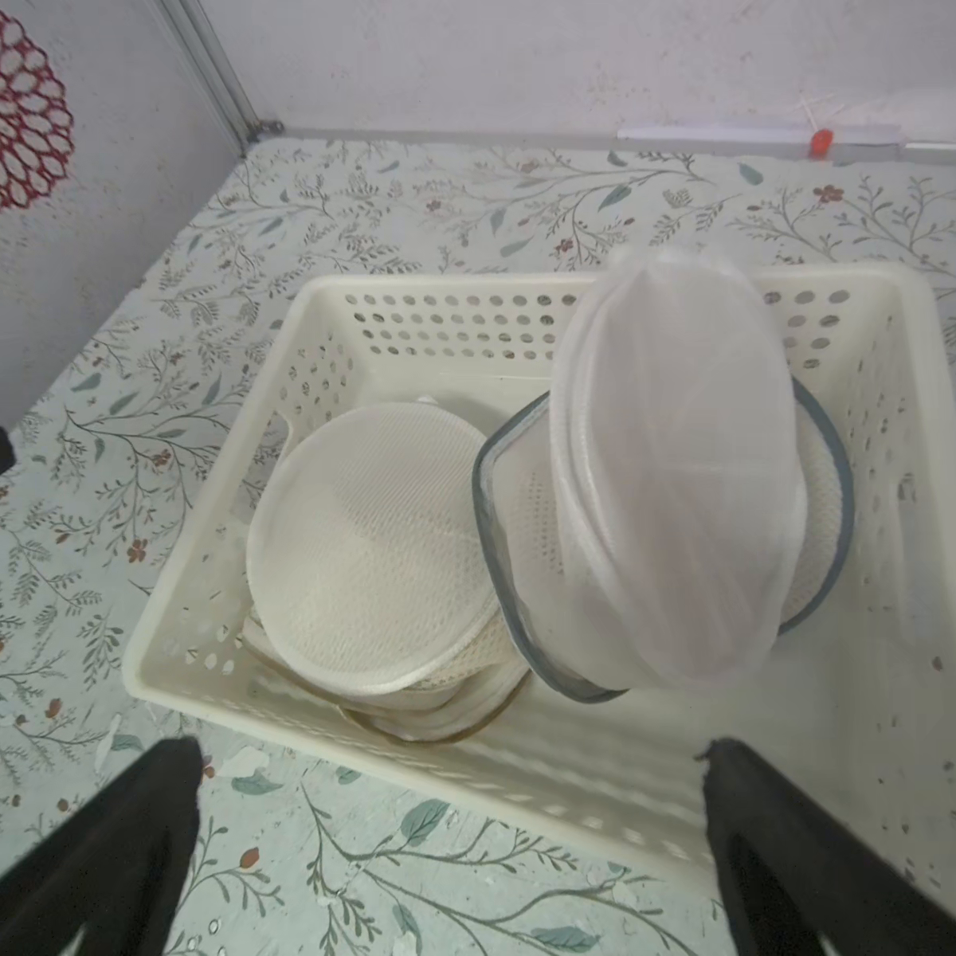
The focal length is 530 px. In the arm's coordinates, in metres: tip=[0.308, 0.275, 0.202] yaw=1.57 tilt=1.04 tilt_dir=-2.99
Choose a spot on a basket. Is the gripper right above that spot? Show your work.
Basket: pixel (202, 655)
Where the gripper would land: (551, 805)
Offset right in the image: about -0.179 m
Offset up in the image: about 0.065 m
Image right, in the arm's axes = (cos(yaw), sin(yaw)) = (cos(1.57), sin(1.57)) = (0.001, 1.000)
Image up, in the arm's axes = (-sin(yaw), cos(yaw)) = (-1.000, 0.001)
Move = offset right * image right + offset up * image up = -0.179 * (0.001, 1.000) + 0.065 * (-1.000, 0.001) = (-0.065, -0.179) m
Goal = tip + move = (0.308, 0.275) + (-0.065, -0.179) = (0.243, 0.096) m
Distance to move = sqrt((-0.065)^2 + (-0.179)^2) = 0.190 m
Lined up (within 0.02 m)? 0.190 >= 0.02, so no
